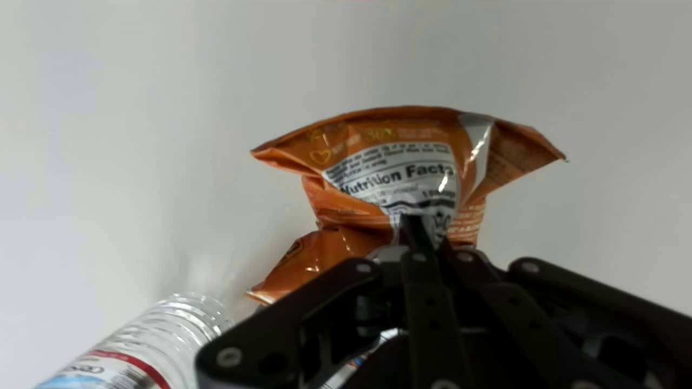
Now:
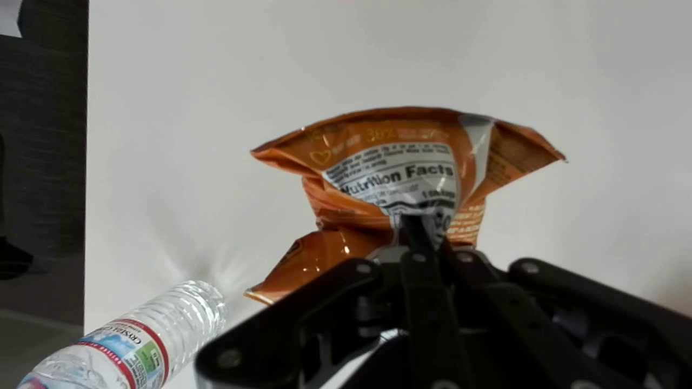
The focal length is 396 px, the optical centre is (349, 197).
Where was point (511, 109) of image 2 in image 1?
[109, 32]
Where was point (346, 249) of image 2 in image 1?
moved
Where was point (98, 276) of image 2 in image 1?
out of view
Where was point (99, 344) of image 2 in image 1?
out of view
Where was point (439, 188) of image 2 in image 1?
moved
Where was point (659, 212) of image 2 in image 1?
[260, 170]
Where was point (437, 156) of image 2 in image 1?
moved
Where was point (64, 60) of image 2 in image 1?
out of view
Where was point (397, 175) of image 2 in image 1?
moved
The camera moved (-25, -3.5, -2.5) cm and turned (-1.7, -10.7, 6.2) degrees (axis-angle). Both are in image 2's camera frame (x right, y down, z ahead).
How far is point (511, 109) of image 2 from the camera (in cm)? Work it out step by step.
In image 1: (109, 32)
Lens distortion: small
Without the rotation = (109, 32) rotated by (1.7, 10.7, -6.2) degrees = (184, 55)
Shift in x = 184 - 511 = -327 px
Pixels from centre = 184 - 349 = -165 px
Depth = (focal length · move right - pixels from centre · move ahead) / shift = (396 · (-25) - (-165) · (-2.5)) / (-327) = (-9900 - 412.5) / (-327) = -10312.5 / (-327) = 31.5 cm
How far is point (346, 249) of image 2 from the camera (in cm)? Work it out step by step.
In image 1: it moved, so can't triangulate
Depth ≈ 16.0 cm
